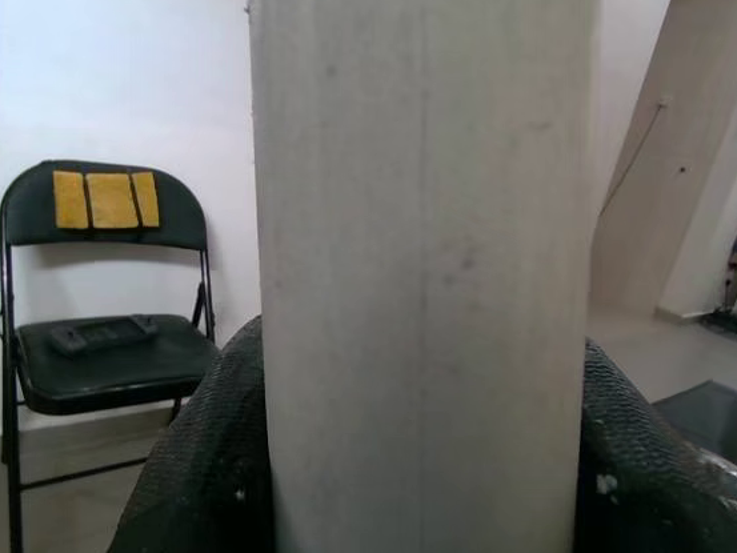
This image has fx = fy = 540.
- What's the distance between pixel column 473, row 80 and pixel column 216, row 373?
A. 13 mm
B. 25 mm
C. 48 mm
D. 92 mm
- C
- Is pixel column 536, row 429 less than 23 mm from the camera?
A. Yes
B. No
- B
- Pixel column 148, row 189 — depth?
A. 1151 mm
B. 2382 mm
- A
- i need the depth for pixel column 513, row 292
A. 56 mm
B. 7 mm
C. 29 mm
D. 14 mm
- A
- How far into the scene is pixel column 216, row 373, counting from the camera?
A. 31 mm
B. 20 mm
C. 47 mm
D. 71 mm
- D
